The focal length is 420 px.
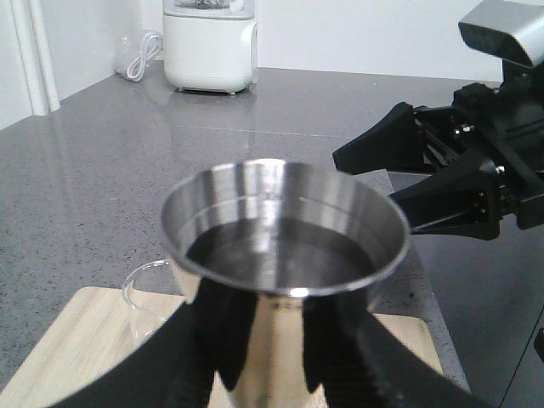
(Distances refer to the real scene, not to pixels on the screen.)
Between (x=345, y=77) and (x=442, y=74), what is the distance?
0.29m

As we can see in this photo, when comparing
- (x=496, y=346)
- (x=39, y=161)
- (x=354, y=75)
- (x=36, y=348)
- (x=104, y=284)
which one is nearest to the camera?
(x=36, y=348)

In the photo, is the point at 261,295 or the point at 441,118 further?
the point at 441,118

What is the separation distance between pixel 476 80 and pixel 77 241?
115.9 cm

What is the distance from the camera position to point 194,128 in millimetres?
713

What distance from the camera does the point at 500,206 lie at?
0.788 feet

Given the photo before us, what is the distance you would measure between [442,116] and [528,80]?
0.188 ft

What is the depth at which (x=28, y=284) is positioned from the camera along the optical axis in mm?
352

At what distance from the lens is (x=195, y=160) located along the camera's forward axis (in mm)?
601

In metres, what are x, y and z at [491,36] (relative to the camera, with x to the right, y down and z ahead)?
(0.130, -0.090, 0.252)

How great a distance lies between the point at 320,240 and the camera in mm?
113

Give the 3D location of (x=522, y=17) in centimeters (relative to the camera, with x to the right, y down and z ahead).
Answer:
(13.8, -9.4, 23.4)

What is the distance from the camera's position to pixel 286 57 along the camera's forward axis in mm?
1179

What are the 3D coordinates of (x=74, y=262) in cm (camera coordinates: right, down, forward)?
(-17.9, 6.8, 38.2)

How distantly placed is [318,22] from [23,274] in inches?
38.80

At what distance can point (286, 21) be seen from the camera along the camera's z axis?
3.710 feet

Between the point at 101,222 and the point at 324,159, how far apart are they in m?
0.33

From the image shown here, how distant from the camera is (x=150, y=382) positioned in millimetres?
65

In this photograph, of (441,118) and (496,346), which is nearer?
(441,118)

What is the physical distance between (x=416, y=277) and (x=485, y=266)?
0.54 meters

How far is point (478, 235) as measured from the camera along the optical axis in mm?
255

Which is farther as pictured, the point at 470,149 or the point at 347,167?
the point at 347,167

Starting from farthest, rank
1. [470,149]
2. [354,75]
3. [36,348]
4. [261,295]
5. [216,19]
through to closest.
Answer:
1. [354,75]
2. [216,19]
3. [36,348]
4. [470,149]
5. [261,295]
